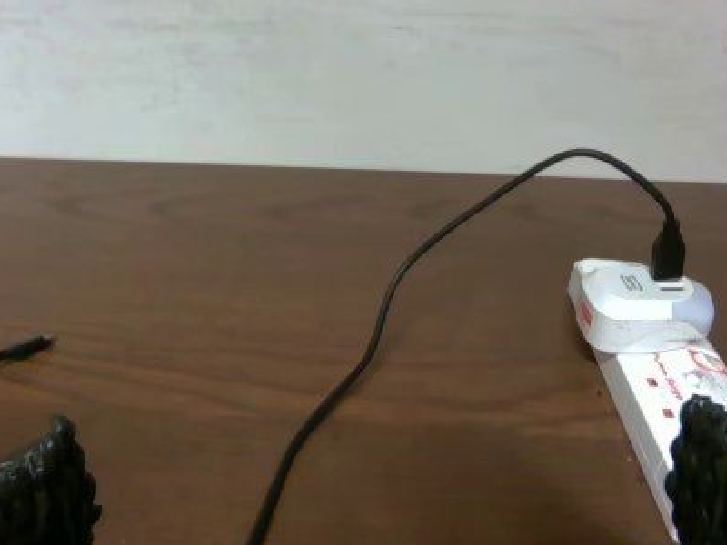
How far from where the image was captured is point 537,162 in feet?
1.994

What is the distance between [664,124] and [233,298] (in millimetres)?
451

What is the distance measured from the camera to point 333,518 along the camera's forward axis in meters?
0.276

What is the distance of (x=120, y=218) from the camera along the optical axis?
527mm

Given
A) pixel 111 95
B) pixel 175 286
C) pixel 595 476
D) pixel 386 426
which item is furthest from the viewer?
pixel 111 95

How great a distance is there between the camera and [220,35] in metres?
0.560

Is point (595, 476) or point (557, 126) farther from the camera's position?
point (557, 126)

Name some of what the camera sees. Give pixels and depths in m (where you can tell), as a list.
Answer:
- cable [369, 347]
- socket [642, 309]: 0.323 m

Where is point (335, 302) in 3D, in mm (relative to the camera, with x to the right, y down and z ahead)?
(-20, 21, 421)

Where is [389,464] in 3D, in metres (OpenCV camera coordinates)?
(0.013, 0.098, 0.303)

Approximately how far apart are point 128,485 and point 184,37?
432mm

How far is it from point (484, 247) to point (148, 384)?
27.9 centimetres

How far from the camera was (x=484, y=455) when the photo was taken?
308 mm

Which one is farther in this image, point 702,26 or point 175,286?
point 702,26

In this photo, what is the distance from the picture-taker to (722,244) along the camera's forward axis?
0.495 metres

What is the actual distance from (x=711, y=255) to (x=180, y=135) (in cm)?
51.3

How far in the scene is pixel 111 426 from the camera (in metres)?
0.322

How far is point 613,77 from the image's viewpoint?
0.556 m
